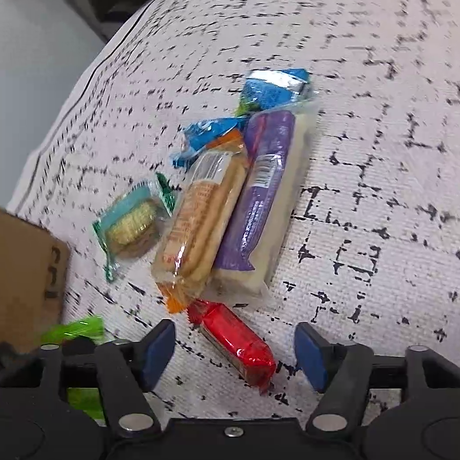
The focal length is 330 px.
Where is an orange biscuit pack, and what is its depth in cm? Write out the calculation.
Position in the image: (202, 218)
Endpoints: (167, 307), (229, 136)
Size in pixels = √((229 - 167)² + (307 - 136)²) = 182 px
Physical size ≈ 10.3 cm
Depth = focal length × physical size / size in pixels = 330 × 10.3 / 182 = 18.7 cm
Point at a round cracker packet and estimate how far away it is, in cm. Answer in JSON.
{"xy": [132, 227], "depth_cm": 23.7}
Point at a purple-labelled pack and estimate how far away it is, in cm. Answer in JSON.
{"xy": [259, 205], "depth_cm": 17.4}
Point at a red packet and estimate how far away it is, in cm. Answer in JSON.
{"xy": [235, 343], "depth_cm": 15.7}
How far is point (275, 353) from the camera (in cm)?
16.8
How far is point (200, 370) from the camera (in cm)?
18.7
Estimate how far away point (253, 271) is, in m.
0.170
